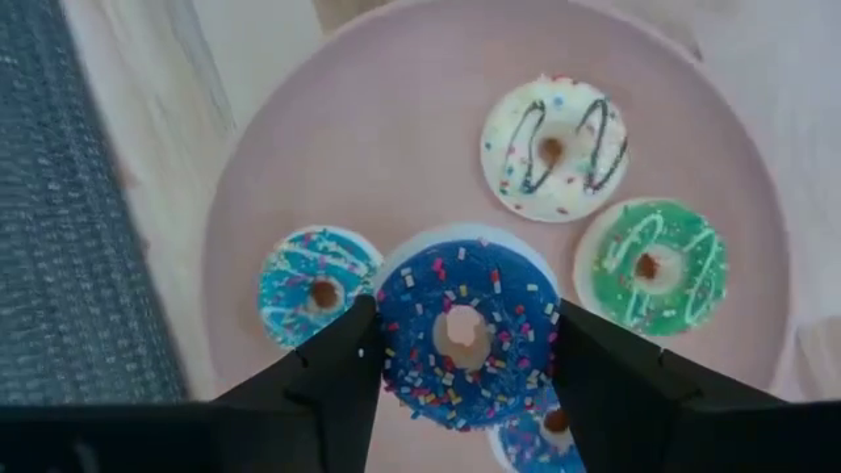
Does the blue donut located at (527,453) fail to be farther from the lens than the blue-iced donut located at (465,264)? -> no
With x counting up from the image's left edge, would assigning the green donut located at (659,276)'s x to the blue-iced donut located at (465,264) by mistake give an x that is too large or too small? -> too large
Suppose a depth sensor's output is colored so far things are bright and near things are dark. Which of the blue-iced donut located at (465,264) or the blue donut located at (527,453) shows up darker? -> the blue-iced donut
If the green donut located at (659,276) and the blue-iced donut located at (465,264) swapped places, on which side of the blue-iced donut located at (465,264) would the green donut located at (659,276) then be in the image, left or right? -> left
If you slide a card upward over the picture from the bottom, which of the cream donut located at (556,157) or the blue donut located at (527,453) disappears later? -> the cream donut
